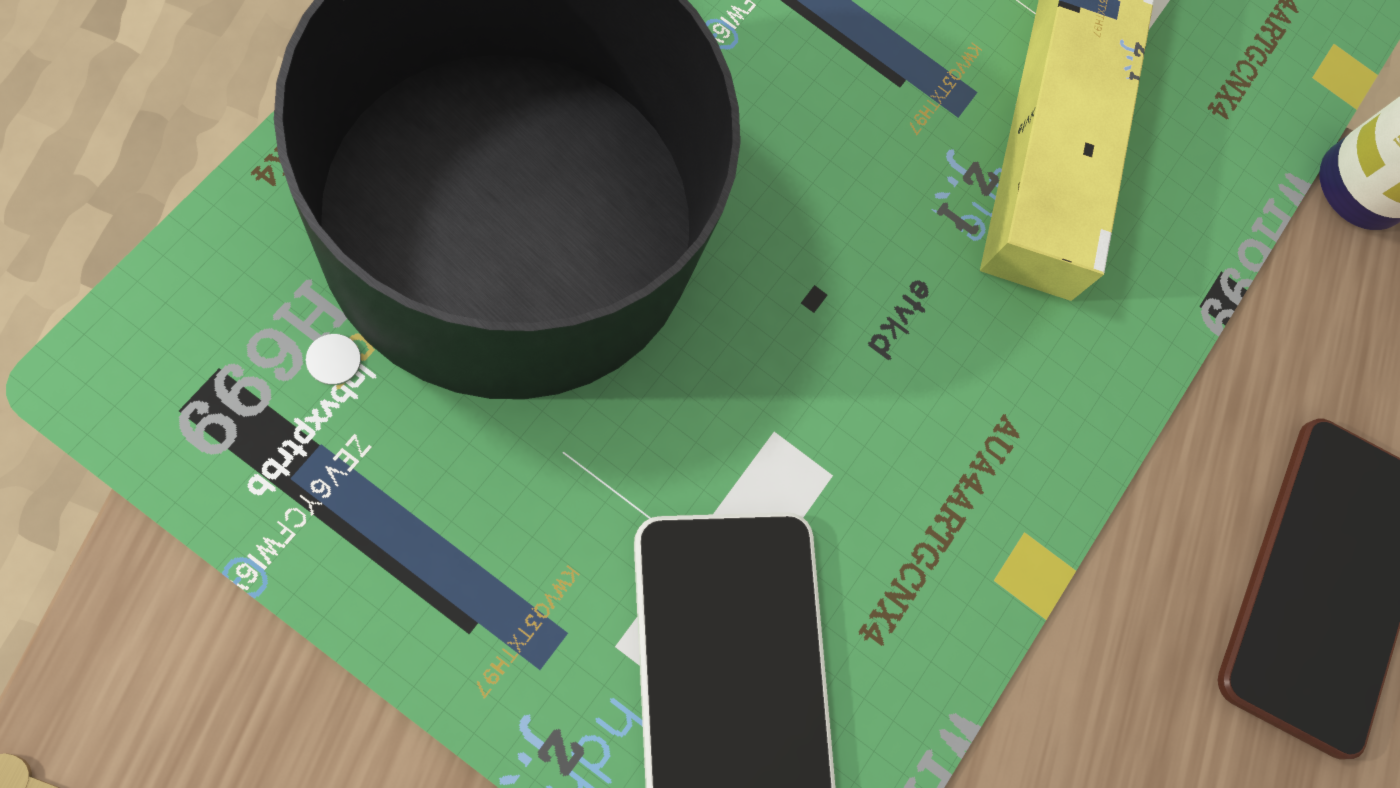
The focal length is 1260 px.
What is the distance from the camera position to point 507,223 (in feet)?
1.803

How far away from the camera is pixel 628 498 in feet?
1.732

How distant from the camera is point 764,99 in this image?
0.592m

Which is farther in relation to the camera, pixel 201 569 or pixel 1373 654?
pixel 1373 654

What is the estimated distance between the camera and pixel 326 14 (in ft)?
1.552

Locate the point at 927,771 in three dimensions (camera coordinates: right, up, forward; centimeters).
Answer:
(9.3, -15.4, 51.6)

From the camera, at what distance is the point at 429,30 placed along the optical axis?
0.539m

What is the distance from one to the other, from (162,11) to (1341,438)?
1188 millimetres

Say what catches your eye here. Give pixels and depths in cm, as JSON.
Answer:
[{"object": "phone", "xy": [1322, 595], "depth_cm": 56.0}, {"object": "coin", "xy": [333, 359], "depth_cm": 52.2}]

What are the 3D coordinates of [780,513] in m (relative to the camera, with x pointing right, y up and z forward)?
(0.034, -0.050, 0.529)

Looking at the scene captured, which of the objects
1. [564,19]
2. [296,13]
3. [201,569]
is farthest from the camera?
[296,13]

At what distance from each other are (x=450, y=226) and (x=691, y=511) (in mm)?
161

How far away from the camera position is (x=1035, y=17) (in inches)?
24.75

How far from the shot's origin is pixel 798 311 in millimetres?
565

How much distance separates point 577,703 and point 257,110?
3.198ft

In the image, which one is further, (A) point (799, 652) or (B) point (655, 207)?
(B) point (655, 207)

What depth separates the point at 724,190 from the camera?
1.541 feet

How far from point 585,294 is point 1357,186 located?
37.6 centimetres
